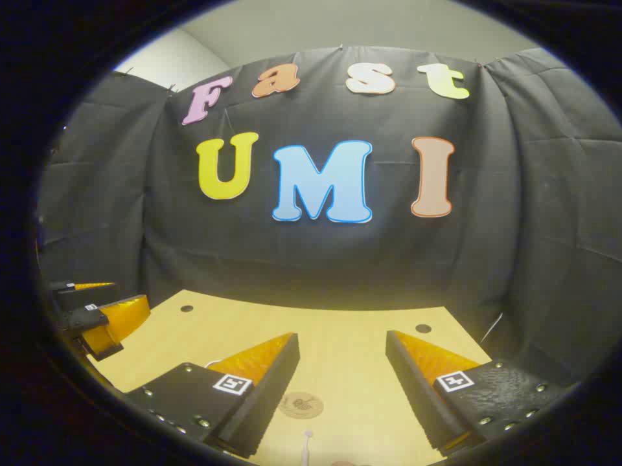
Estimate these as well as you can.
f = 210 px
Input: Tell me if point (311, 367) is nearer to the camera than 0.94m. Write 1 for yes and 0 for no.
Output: 1
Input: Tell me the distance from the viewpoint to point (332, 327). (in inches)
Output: approx. 23.0in
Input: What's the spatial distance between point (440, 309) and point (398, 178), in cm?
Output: approx. 53.3cm
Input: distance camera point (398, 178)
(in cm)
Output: approx. 61.3cm
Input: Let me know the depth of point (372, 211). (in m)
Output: approx. 0.654m
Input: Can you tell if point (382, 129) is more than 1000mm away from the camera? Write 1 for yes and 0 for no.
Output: 0
